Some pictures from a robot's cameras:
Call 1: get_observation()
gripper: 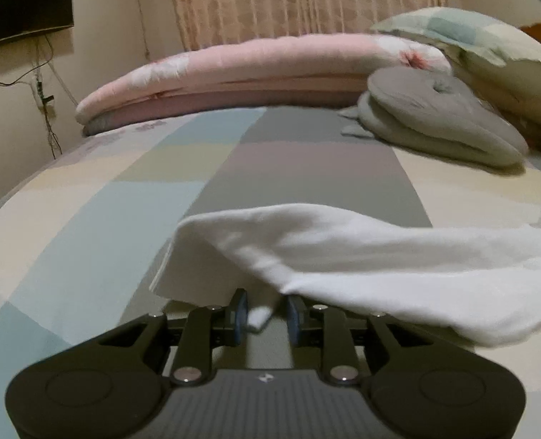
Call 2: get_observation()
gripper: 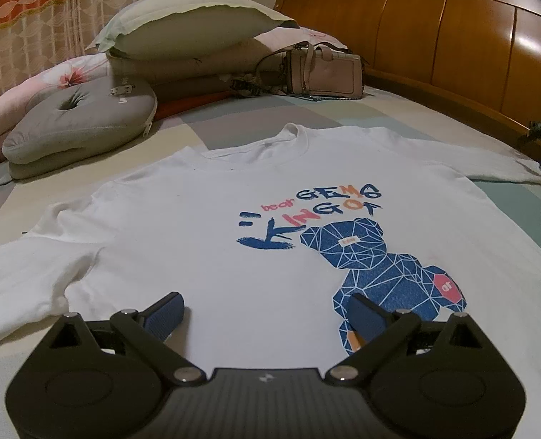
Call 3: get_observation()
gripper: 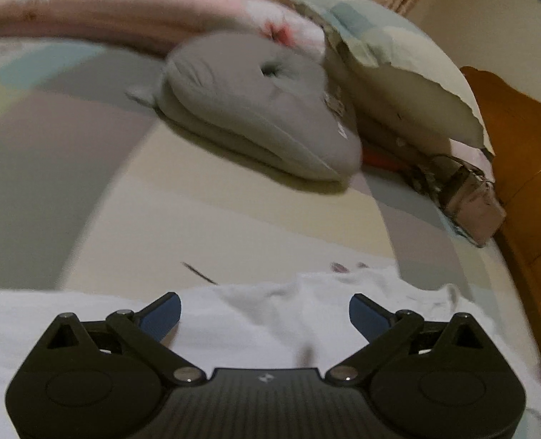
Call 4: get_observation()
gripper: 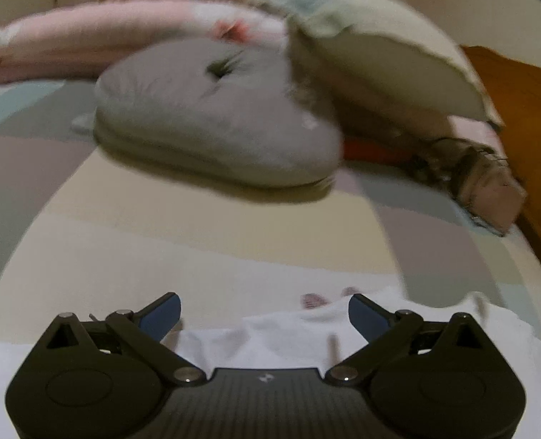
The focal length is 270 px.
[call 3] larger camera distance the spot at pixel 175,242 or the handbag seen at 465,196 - The handbag seen at 465,196
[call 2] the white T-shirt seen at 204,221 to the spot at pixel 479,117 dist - 78.3 centimeters
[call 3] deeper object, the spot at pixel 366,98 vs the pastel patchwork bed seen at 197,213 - The spot at pixel 366,98
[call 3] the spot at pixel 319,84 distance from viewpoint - 40.8 centimeters
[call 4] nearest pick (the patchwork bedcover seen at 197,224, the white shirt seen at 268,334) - The white shirt
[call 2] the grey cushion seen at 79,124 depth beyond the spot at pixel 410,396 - 27.1 centimeters
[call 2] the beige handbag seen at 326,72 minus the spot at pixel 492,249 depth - 42.3 centimeters
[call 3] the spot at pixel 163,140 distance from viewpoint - 28.3 centimeters
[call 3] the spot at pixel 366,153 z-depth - 51.5 centimeters
